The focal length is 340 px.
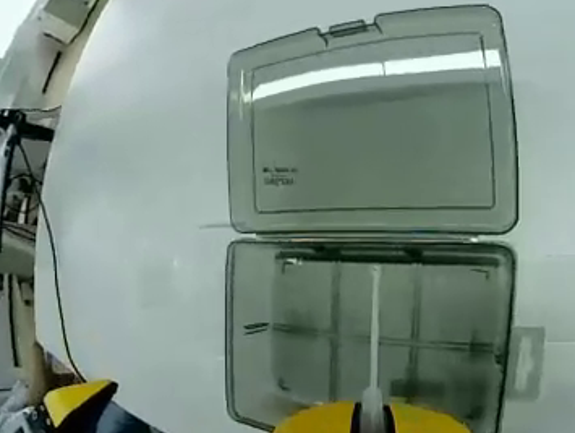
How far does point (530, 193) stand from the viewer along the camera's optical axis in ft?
0.54

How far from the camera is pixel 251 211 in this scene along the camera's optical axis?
21.5 centimetres

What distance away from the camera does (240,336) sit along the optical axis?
0.697ft

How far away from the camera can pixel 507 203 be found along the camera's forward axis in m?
0.14

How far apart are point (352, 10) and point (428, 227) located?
0.21 m

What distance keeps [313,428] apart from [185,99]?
34.7 cm

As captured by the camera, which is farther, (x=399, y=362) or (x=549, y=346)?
(x=399, y=362)

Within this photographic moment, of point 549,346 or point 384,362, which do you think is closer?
point 549,346

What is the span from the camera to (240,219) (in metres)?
0.22

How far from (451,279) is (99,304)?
40.8cm

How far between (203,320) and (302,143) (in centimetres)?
17.5

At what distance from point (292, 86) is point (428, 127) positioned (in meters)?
0.09

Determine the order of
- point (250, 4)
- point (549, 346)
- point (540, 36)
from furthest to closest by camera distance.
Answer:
1. point (250, 4)
2. point (540, 36)
3. point (549, 346)

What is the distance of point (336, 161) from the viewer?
18.8 cm

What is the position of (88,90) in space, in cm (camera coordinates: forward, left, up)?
(55.2, 40.0, 24.8)

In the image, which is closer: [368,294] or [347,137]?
[347,137]

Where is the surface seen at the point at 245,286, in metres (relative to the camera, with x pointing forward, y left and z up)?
(0.218, 0.028, -0.044)

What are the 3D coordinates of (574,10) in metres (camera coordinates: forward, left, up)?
(0.157, -0.204, 0.172)

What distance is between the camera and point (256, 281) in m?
0.23

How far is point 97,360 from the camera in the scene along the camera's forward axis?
38.1 centimetres

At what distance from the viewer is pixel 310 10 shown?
28.3 cm

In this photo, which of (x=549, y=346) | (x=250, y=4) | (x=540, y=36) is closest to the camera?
(x=549, y=346)

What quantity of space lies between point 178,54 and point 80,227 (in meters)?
0.28
